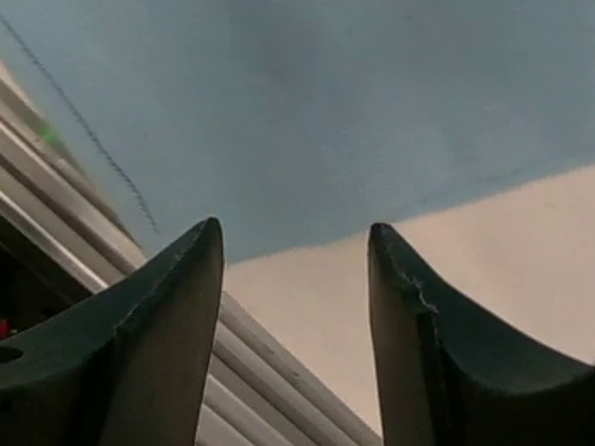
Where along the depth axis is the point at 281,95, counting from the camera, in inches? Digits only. 8.0
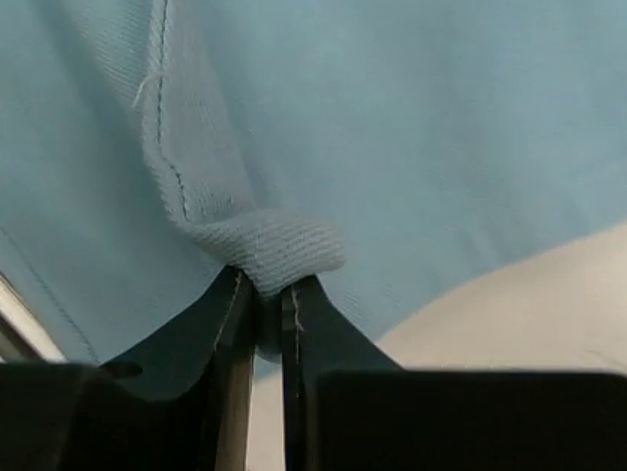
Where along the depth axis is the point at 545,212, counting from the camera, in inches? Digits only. 8.4
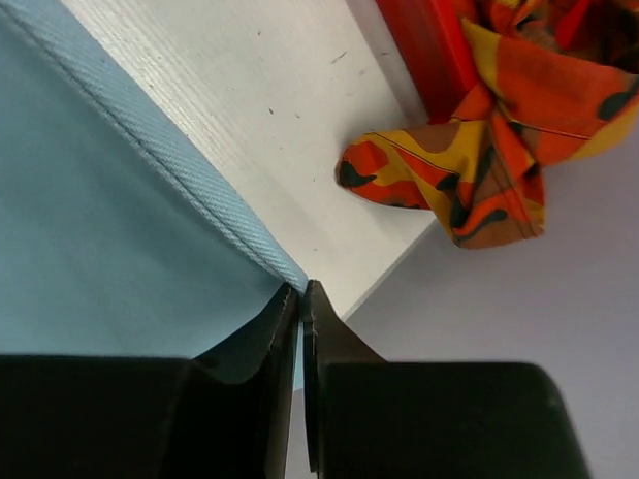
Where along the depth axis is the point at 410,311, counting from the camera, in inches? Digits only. 15.8
